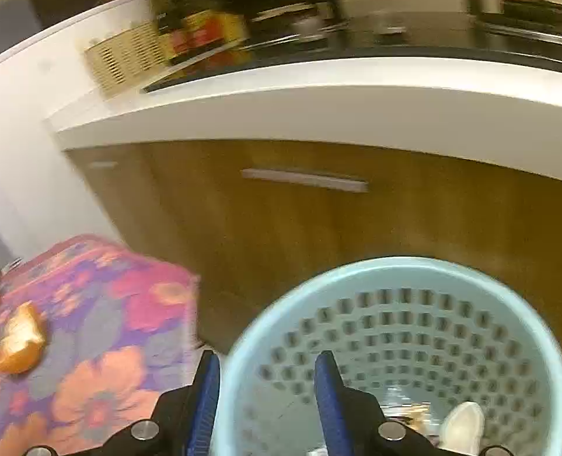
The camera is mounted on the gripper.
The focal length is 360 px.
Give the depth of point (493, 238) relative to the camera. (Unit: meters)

0.258 m

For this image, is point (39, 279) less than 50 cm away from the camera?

yes

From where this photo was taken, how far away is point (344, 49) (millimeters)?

322 mm

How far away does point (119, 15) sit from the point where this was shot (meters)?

0.782 m

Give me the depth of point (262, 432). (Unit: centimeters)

28.4 cm

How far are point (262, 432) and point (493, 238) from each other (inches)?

10.3 in

